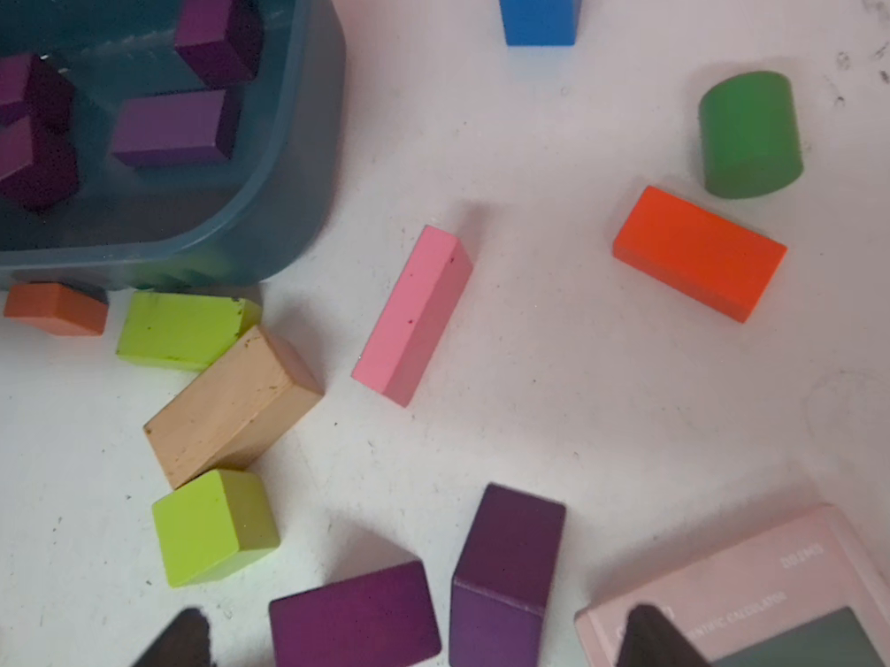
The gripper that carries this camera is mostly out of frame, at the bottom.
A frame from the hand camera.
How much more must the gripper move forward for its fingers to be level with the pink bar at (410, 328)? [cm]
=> 12.6
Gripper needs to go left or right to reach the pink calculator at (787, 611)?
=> right
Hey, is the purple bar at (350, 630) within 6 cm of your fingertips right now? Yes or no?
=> no
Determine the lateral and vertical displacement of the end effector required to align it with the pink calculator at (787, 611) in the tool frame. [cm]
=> right: 10.6 and down: 6.2
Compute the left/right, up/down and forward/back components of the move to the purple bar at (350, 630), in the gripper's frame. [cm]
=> left: 2.2, down: 8.8 and forward: 6.7
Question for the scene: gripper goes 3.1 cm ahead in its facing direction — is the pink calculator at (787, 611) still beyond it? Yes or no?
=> yes
